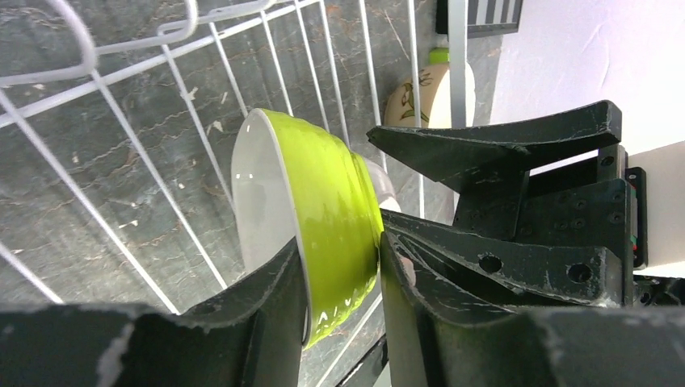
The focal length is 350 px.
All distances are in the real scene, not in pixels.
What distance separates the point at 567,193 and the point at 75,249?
238 mm

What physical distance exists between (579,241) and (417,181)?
0.32 m

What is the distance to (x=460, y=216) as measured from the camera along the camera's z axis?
21.8 centimetres

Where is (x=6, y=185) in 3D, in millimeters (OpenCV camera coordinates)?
(-140, -4, 142)

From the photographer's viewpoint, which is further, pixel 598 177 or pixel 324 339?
pixel 324 339

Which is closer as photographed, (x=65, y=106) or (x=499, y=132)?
(x=65, y=106)

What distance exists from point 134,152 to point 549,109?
2.239 feet

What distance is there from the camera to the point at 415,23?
368 mm

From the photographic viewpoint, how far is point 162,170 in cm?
19.2

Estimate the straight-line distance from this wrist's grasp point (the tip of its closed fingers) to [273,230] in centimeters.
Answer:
5.5

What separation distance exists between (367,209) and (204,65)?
130 mm

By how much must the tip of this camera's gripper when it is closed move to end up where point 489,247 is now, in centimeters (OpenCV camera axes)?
(6.4, 0.5, 0.4)

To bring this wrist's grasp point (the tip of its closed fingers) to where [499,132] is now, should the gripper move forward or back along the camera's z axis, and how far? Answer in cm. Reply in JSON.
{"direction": "forward", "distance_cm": 3.3}

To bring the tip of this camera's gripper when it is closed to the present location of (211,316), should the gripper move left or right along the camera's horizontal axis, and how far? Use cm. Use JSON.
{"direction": "left", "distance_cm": 2.4}

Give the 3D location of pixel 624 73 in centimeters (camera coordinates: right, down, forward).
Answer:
(45.3, -19.8, 56.6)

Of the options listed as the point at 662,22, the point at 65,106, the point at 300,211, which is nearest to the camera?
the point at 300,211

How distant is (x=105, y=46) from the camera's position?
0.16 m

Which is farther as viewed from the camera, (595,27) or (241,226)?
(595,27)

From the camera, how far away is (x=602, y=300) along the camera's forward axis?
12.2cm

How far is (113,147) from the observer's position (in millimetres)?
169

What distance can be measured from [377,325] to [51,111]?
424 mm

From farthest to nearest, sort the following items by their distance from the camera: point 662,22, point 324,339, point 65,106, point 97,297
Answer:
point 662,22
point 324,339
point 97,297
point 65,106

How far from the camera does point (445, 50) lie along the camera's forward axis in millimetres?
411

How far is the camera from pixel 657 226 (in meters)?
0.14

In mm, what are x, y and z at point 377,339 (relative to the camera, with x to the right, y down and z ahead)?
(41, 201, 484)

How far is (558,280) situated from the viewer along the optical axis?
133 mm

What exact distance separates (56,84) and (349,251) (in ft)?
0.47
